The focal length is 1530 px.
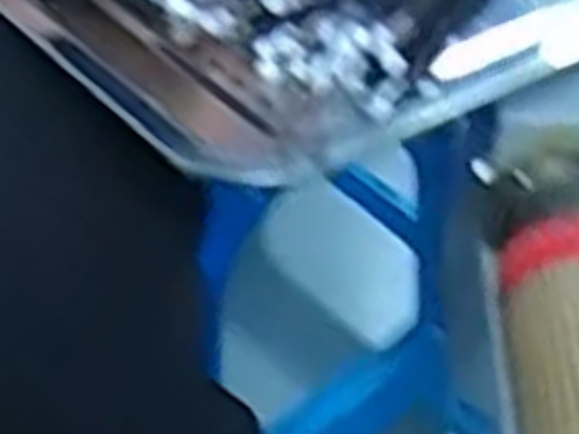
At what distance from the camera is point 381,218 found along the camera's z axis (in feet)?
4.35

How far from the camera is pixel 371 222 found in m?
1.33

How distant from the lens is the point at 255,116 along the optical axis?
1.985 ft

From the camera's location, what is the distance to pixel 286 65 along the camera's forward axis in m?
0.63

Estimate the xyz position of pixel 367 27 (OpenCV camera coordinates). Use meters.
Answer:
(0.032, -0.077, 0.618)

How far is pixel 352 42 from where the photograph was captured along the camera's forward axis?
617mm

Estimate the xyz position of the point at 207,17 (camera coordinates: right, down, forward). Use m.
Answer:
(-0.036, -0.087, 0.666)

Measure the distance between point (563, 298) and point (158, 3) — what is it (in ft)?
0.77

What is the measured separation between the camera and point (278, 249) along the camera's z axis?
54.54 inches

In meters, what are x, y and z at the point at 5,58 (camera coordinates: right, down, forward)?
(-0.138, -0.077, 0.752)

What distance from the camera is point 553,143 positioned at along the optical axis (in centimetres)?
61.1

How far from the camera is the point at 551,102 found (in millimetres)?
600

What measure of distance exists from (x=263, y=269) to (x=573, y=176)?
0.79m

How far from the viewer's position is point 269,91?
618 mm
